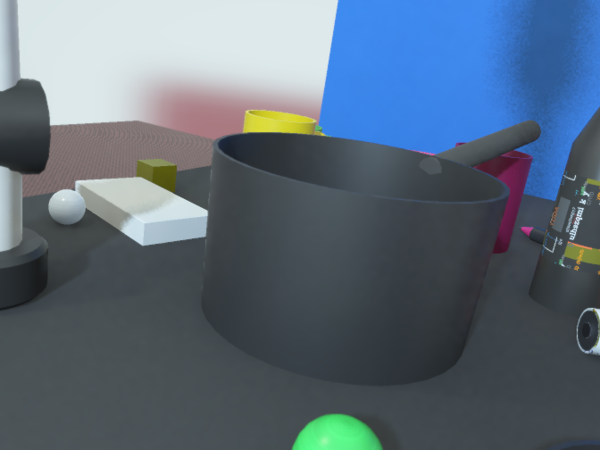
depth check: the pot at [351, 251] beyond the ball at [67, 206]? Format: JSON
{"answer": false}

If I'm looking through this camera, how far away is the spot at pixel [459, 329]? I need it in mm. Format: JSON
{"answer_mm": 367}

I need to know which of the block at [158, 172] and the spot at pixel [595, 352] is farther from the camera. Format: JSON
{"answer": "block at [158, 172]"}

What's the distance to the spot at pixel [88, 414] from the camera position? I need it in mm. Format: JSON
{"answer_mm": 278}

